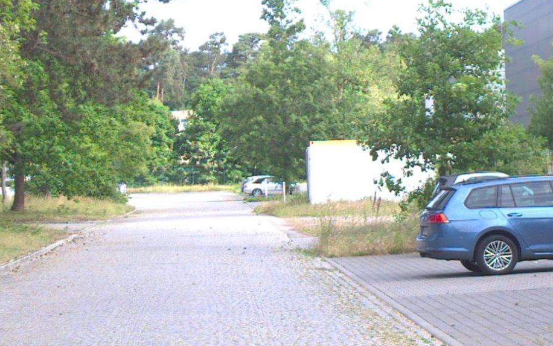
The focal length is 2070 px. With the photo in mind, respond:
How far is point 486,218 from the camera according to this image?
3157 cm

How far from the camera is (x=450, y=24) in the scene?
140ft

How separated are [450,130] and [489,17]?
2577 mm

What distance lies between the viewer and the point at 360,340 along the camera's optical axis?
19.3 m

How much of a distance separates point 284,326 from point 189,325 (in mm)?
961

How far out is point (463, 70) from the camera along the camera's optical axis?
42366mm

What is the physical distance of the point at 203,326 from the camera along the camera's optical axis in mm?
20945

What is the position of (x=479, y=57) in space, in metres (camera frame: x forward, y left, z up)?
(43.54, -4.24, 2.41)

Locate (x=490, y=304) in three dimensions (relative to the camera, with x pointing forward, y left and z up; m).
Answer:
(24.89, -2.56, -1.57)

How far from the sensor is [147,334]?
19.9 metres

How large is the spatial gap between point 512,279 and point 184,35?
104 feet

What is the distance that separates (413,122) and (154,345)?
79.1 feet

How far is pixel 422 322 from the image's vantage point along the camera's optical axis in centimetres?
2266

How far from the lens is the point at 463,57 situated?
4274 centimetres

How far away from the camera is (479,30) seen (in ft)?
140

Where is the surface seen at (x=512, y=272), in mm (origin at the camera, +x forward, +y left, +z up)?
(31172, -3547, -1483)
